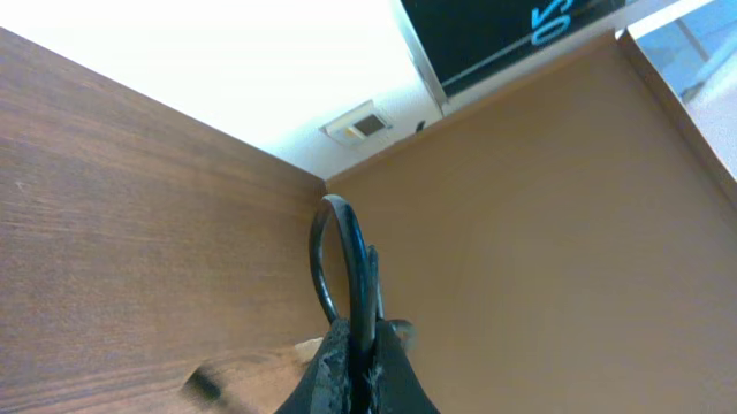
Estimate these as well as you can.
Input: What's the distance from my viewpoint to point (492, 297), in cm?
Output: 84.2
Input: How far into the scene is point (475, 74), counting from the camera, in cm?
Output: 92.8
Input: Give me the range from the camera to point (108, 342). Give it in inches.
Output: 14.8
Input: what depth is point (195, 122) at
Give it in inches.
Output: 25.4
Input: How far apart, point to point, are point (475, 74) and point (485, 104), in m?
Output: 0.079
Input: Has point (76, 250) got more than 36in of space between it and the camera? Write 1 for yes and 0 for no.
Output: 0
